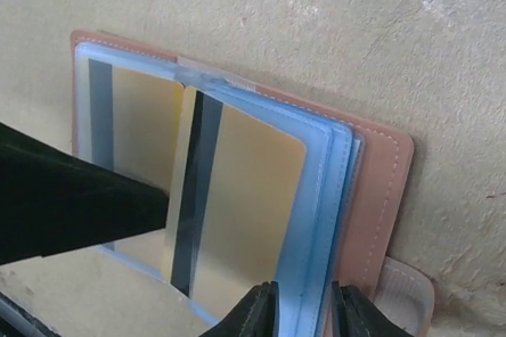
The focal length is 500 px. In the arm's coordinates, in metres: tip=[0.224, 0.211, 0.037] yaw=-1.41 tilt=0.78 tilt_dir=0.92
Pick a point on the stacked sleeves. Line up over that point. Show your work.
Stacked sleeves: at (321, 202)
Going straight down, the gripper lands at: (342, 250)
Gap right in the picture: about -0.007 m
Gap up in the picture: about 0.016 m
Picture right, in the arm's axes = (cos(yaw), sin(yaw)) = (cos(-1.41), sin(-1.41)) = (0.160, -0.987)
Picture up, in the arm's axes = (-sin(yaw), cos(yaw)) = (0.987, 0.160)
Move = gap right * picture right + gap up * picture up = -0.007 * (0.160, -0.987) + 0.016 * (0.987, 0.160) = (0.015, 0.009) m
Target = tip + move = (0.224, 0.211) + (0.015, 0.009) = (0.239, 0.220) m
Length of the move = sqrt(0.015^2 + 0.009^2) = 0.017 m
Already lined up (within 0.02 m)? 0.017 < 0.02, so yes
